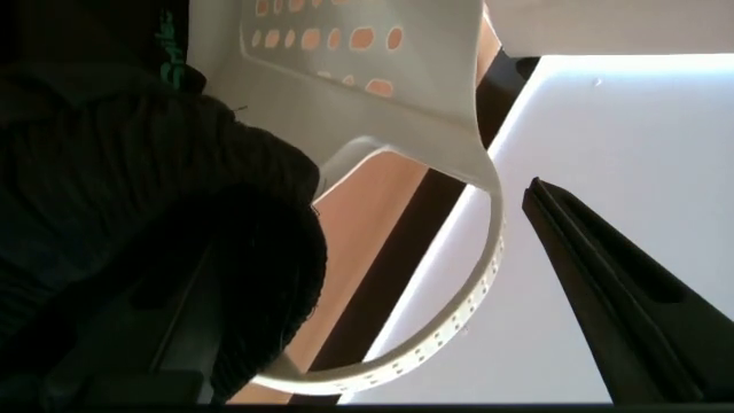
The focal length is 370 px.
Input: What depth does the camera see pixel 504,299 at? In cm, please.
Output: 52.5 cm
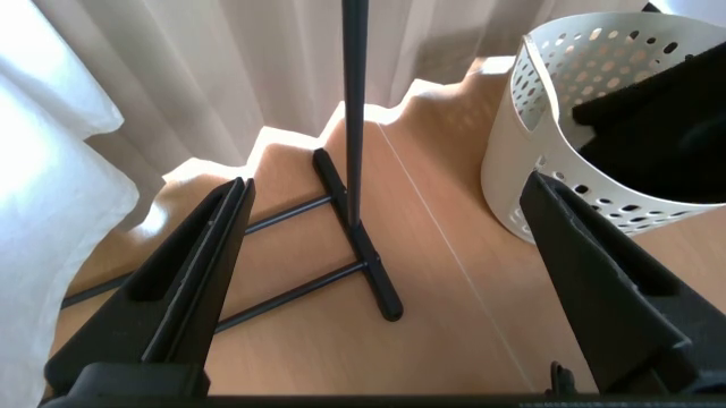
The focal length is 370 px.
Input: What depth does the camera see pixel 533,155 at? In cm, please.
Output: 57.9 cm
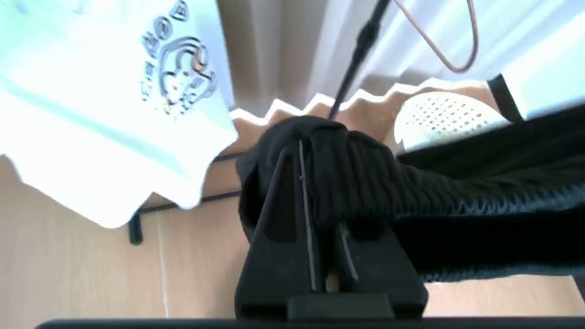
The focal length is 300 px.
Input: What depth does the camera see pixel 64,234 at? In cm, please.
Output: 116.8 cm
